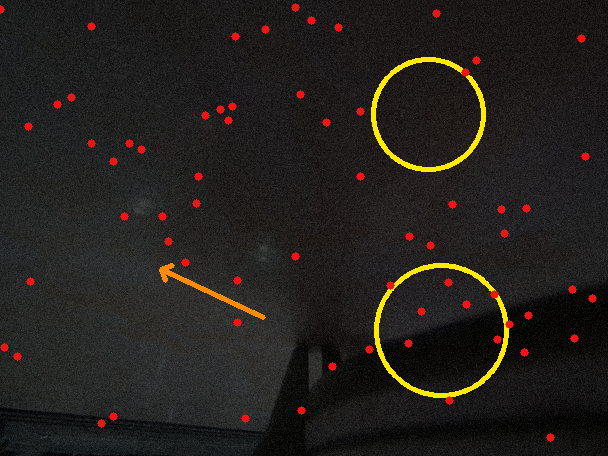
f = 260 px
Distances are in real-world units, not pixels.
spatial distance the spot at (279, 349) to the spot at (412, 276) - 6.0 cm.
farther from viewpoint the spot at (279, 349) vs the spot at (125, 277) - The spot at (279, 349).
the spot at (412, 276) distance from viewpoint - 6.1 cm.
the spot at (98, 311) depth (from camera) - 7.7 cm.
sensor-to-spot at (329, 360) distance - 8.7 cm.
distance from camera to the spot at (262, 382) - 13.3 cm.
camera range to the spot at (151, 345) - 9.6 cm.
